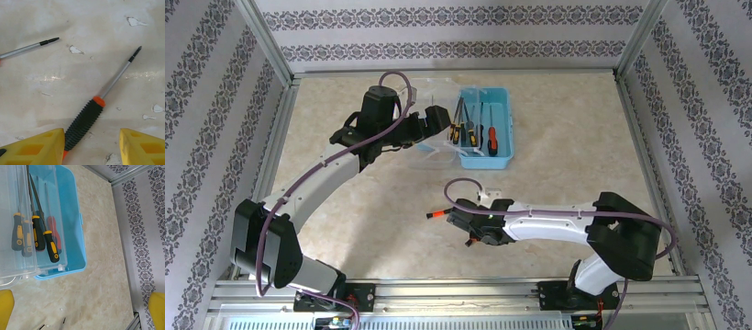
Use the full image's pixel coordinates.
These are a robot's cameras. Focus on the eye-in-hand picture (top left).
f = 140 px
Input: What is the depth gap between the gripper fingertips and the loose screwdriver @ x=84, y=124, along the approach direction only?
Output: 12 millimeters
